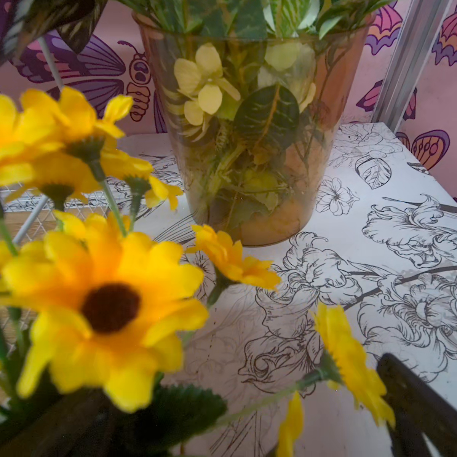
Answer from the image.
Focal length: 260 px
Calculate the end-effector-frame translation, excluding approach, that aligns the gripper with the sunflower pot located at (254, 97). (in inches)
0.1 right / 3.2 up
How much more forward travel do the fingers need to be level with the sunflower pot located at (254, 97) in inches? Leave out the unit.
4.1
